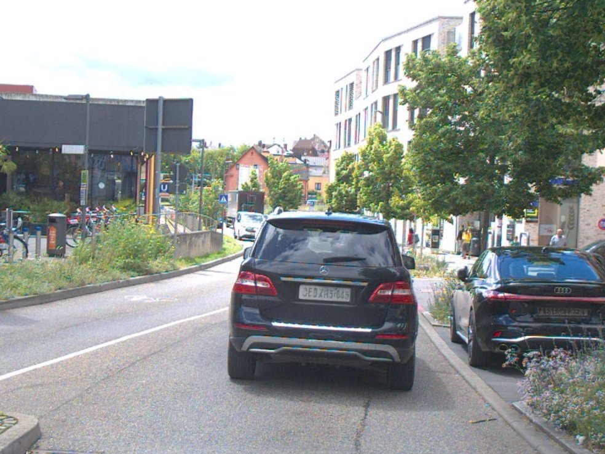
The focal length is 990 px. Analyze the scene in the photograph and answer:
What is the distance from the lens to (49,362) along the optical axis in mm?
10642

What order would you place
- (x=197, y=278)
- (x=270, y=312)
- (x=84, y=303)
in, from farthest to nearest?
(x=197, y=278)
(x=84, y=303)
(x=270, y=312)

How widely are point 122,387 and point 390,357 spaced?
2549 mm

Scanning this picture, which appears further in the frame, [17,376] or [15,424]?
[17,376]

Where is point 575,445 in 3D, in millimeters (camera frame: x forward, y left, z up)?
(7363, -1981, -1516)

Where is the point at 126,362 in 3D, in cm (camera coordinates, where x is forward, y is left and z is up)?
(1089, 195, -143)

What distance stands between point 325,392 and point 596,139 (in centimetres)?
353

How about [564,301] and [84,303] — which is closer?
[564,301]

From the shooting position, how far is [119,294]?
20244mm

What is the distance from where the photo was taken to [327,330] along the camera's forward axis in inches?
359

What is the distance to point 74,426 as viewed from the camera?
752 centimetres

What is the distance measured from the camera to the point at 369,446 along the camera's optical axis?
24.1 ft

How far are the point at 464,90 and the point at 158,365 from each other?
1000cm

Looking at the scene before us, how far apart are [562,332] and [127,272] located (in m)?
14.7

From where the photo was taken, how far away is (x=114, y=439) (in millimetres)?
7116

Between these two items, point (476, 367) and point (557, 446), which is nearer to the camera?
point (557, 446)

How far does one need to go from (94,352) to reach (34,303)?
5962mm

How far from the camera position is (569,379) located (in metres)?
8.83

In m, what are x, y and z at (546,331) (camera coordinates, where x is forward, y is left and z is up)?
(11.51, -2.78, -1.14)

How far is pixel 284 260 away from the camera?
9256 millimetres

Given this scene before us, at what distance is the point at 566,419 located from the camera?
7842 millimetres

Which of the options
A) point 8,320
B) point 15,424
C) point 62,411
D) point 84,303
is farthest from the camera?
point 84,303

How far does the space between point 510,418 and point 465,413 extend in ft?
1.29
